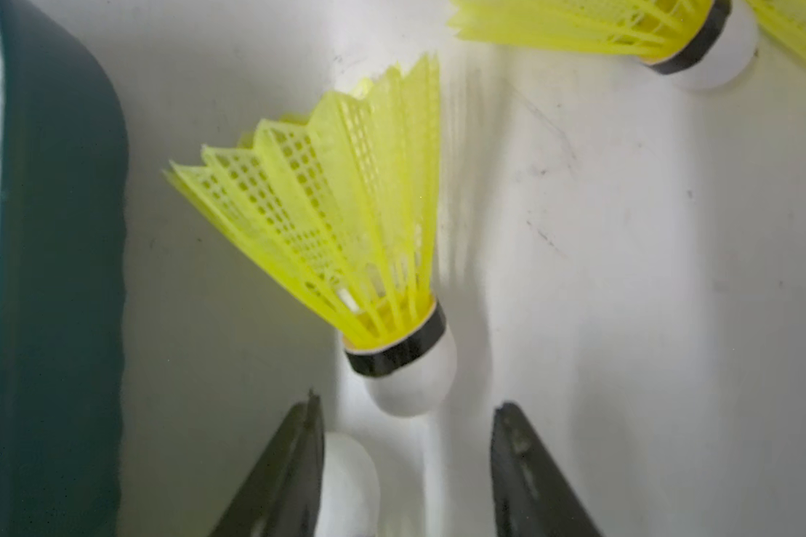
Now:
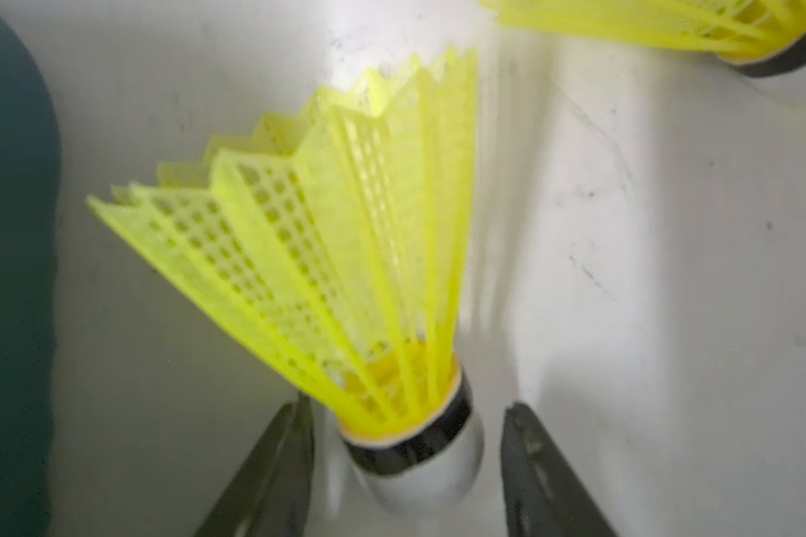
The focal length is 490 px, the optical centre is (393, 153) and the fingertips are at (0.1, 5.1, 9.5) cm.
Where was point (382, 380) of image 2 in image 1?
[374, 300]
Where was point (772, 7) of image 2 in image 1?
[662, 19]
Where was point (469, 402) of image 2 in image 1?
[443, 324]
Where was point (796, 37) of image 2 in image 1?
[686, 41]
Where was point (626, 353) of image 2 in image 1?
[576, 301]
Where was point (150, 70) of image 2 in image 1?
[193, 83]
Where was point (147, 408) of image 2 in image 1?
[195, 345]
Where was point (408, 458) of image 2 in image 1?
[395, 362]
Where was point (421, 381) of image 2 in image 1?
[404, 302]
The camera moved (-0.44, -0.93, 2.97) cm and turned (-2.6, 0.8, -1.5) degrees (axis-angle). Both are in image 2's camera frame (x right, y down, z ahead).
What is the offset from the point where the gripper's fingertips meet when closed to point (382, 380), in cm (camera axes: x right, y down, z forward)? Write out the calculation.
Match in image 1: (374, 300)
Lens distortion: small
Without the rotation = (374, 300) rotated by (2.6, -0.8, 1.5) degrees = (364, 276)
Shift in y = 276 - 380 = -104 px
Pixels from centre = 276 - 153 = 123 px
Depth = (focal length × move down - pixels from centre × move ahead) / shift = (490 × (-0.93) - 123 × 2.97) / (-104) = (-455.7 - 365.31) / (-104) = -821.01 / (-104) = 7.9 cm
Right of the camera ≈ -0.2 cm
Down from the camera ≈ 3.4 cm
From the fingertips = (right, down, depth) - fingertips = (-0.2, 3.4, 7.9) - (0.1, 5.1, 9.5) = (-0.3, -1.7, -1.6) cm
If I closed now, would that point be between the fingertips? no
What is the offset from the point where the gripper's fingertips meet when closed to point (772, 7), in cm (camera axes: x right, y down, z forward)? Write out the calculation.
Match in image 1: (662, 19)
Lens distortion: small
Without the rotation = (662, 19) rotated by (2.6, -0.8, 1.5) degrees = (660, 3)
Shift in x = 660 - 772 = -112 px
Pixels from centre = 660 - 393 = 267 px
Depth = (focal length × move right - pixels from centre × move ahead) / shift = (490 × (-0.44) - 267 × 2.97) / (-112) = (-215.6 - 792.99) / (-112) = -1008.59 / (-112) = 9.0 cm
Right of the camera ≈ 7.0 cm
Down from the camera ≈ -2.5 cm
From the fingertips = (right, down, depth) - fingertips = (7.0, -2.5, 9.0) - (0.1, 5.1, 9.5) = (6.9, -7.6, -0.5) cm
If I closed now, would that point be between the fingertips? no
